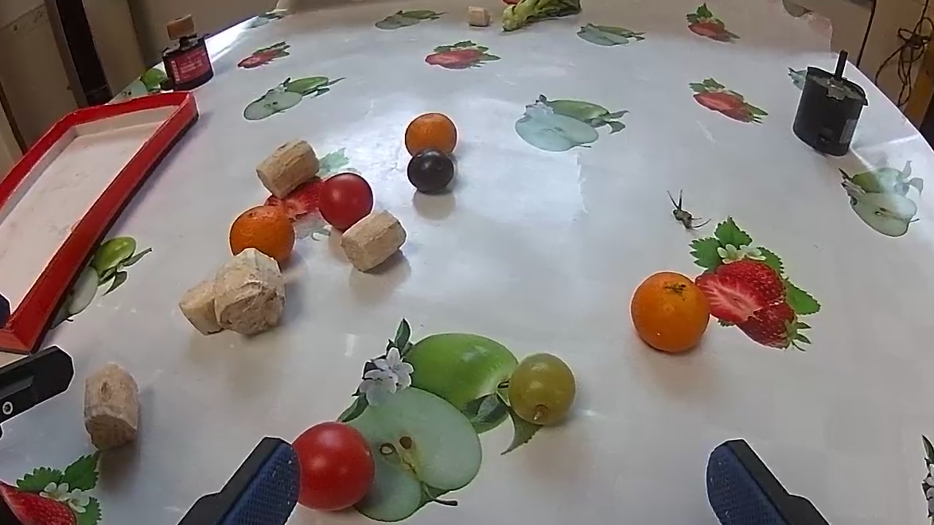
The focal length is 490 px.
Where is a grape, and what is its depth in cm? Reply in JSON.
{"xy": [543, 386], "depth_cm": 17.7}
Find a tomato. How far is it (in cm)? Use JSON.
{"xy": [336, 462], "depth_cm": 14.9}
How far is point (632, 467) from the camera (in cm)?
17.5
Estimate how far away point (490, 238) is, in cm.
26.3
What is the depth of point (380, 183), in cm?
29.9
